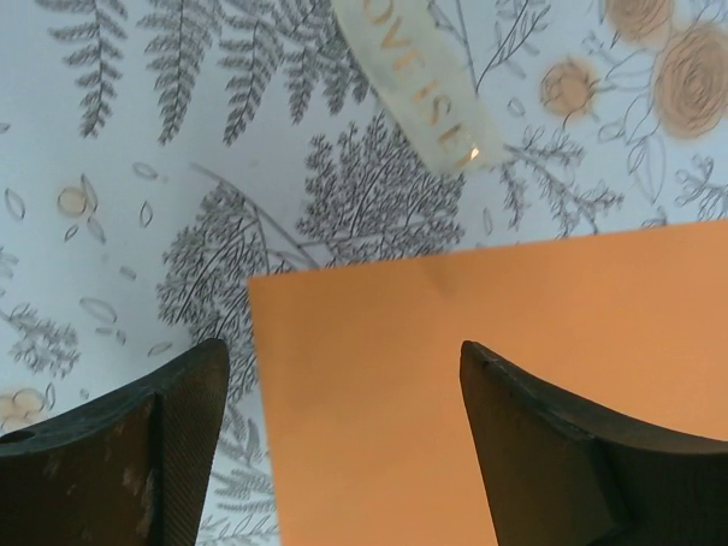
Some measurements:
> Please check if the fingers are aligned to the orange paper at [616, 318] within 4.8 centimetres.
No.
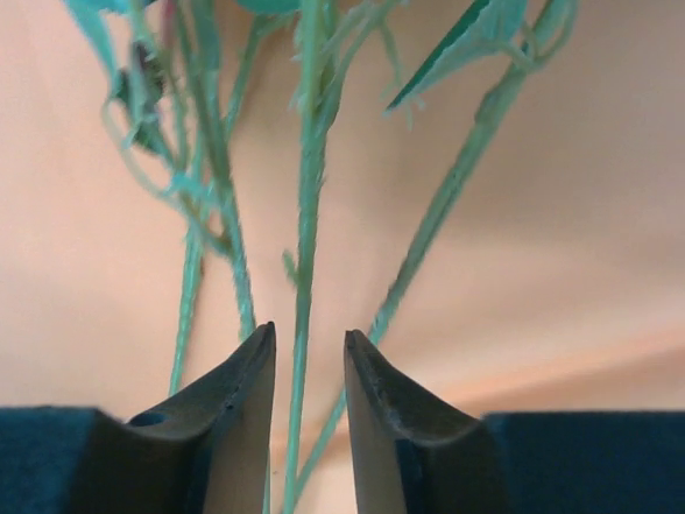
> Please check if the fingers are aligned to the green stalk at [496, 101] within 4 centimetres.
No.
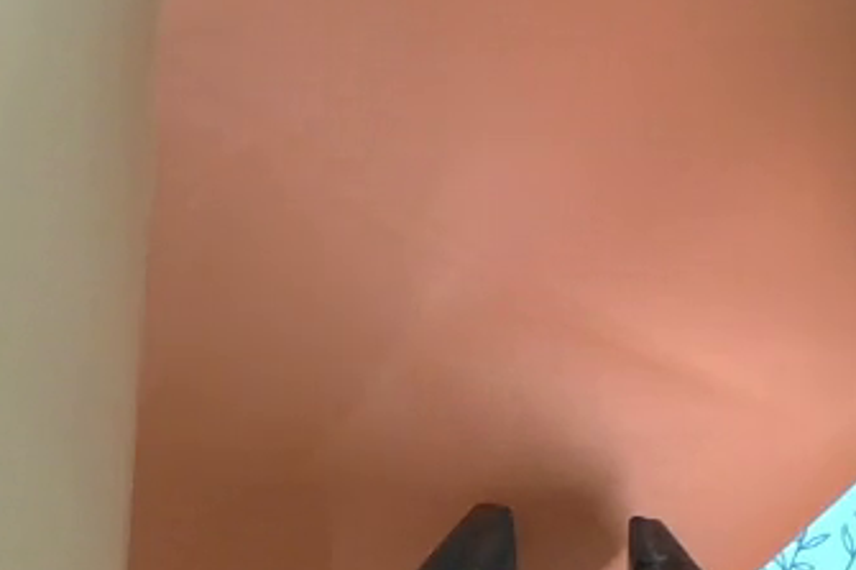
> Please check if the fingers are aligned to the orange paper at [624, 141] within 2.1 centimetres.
No.
